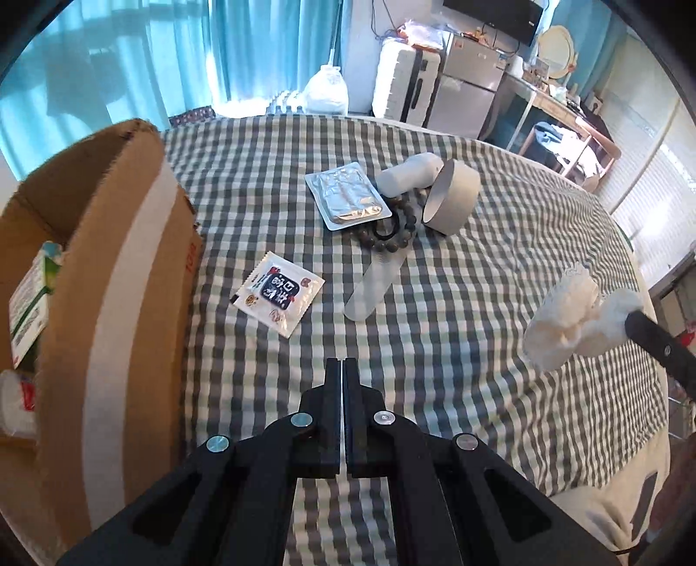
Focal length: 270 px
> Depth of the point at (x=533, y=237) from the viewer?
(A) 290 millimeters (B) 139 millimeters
A
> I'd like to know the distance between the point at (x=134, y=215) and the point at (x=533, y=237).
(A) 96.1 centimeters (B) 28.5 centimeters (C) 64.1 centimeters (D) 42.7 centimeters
D
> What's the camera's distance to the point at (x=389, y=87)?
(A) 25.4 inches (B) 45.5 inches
B
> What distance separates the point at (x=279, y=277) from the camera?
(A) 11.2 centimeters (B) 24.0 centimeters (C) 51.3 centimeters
B
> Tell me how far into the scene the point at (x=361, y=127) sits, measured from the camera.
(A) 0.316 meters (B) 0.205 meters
A
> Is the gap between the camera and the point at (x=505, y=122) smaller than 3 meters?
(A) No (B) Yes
B
